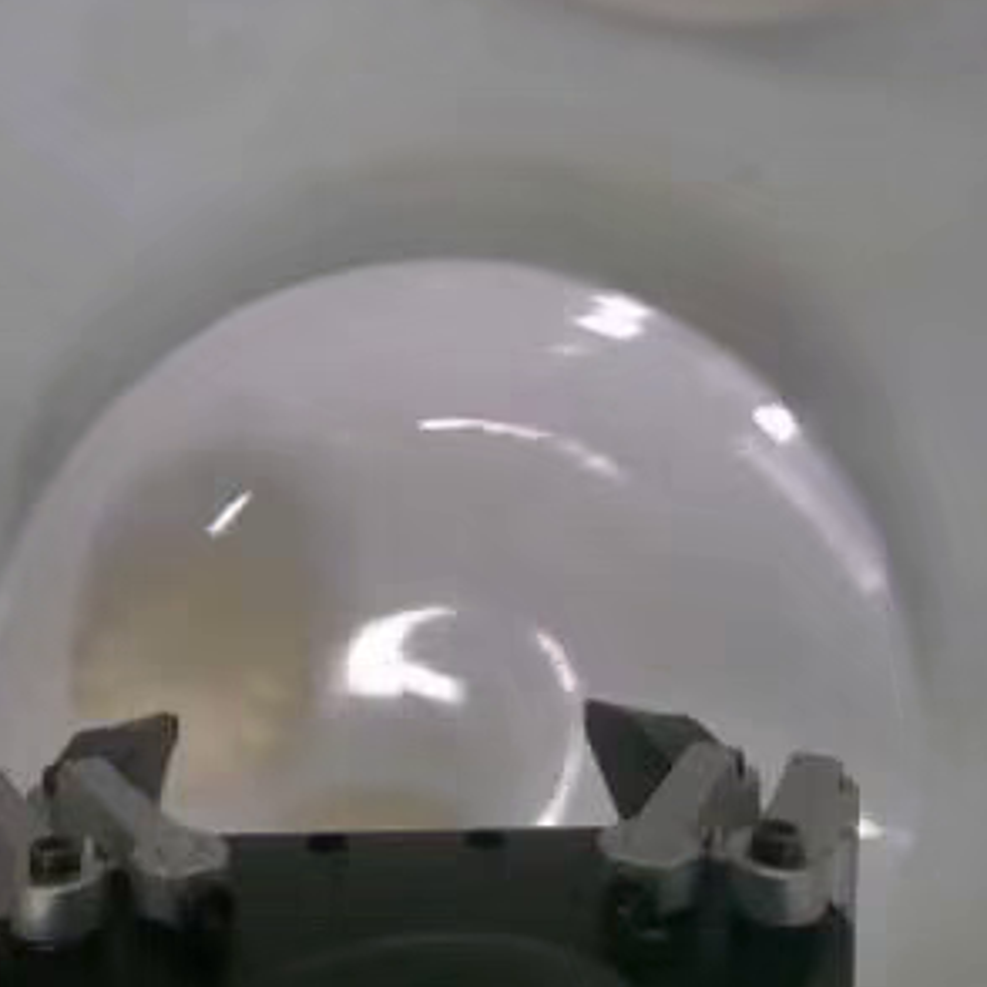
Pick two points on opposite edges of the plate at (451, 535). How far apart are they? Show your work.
True span ≈ 29.1 cm
Opposite edges: (21, 538), (883, 560)
Span in pixels = √((883 - 21)² + (560 - 538)²) = 862 px
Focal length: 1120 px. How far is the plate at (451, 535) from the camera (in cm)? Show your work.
Distance from the camera = focal length · true span / span in pixels = 1120 · 29.1 / 862 = 37.8 cm
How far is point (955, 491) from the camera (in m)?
0.403
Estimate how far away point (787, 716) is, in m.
0.391
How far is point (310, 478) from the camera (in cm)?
38.0
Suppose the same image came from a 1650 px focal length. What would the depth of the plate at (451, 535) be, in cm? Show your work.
Distance from the camera = focal length · true span / span in pixels = 1650 · 29.1 / 862 = 55.7 cm
